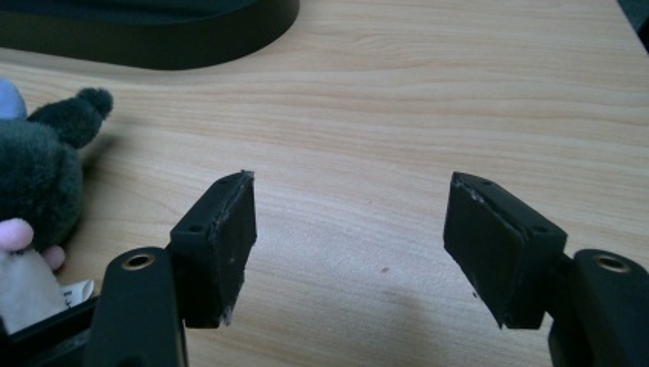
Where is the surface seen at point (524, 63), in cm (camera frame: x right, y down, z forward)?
(12.3, -7.4, 20.3)

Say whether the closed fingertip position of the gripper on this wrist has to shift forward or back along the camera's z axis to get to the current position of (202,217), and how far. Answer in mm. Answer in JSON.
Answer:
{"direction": "back", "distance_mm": 40}

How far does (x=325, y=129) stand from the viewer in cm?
17.3

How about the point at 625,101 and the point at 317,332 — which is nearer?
the point at 317,332

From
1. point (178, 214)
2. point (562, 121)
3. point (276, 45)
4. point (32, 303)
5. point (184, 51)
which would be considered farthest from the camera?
point (276, 45)

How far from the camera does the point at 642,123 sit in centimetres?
17.1

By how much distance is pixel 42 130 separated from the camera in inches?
4.89

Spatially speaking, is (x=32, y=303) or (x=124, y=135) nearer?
(x=32, y=303)

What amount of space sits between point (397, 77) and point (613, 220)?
12.5cm

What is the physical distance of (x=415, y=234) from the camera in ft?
0.447

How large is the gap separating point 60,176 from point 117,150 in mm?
51

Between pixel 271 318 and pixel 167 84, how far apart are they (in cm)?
15.4

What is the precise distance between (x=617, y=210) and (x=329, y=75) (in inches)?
6.10

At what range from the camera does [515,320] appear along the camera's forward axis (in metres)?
0.071

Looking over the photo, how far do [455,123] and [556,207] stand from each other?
6.1cm

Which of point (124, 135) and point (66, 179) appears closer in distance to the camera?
point (66, 179)

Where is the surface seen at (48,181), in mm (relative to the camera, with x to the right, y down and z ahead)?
(-96, -1, 115)

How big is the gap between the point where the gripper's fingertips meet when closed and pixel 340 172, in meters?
0.045

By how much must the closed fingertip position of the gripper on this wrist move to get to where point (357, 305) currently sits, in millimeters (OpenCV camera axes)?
(3, 38, 8)

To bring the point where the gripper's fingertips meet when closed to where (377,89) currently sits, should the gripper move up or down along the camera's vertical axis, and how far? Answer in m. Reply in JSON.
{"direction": "up", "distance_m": 0.060}

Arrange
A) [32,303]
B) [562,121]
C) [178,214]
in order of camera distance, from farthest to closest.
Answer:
1. [562,121]
2. [178,214]
3. [32,303]

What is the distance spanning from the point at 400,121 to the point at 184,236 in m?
0.135

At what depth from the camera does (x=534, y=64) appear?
0.202 metres

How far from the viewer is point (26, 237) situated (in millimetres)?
105

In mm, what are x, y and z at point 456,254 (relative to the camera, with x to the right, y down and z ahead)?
(36, 20, 91)

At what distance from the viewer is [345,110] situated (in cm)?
18.1

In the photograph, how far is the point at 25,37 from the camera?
0.702 ft
